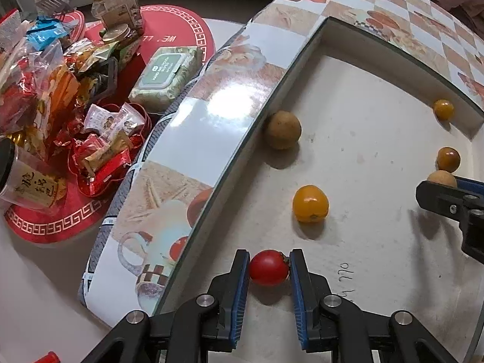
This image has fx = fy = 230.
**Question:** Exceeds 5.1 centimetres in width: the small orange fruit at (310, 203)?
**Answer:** No

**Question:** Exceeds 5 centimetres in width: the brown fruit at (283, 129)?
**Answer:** No

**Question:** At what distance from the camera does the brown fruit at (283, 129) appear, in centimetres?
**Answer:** ~14.1 centimetres

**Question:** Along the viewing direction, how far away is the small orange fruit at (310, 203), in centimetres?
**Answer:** ~12.9 centimetres

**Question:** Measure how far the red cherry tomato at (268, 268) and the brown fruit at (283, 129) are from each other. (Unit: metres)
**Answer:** ~0.083 metres

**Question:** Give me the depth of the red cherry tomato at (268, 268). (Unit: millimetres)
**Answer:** ~113 millimetres

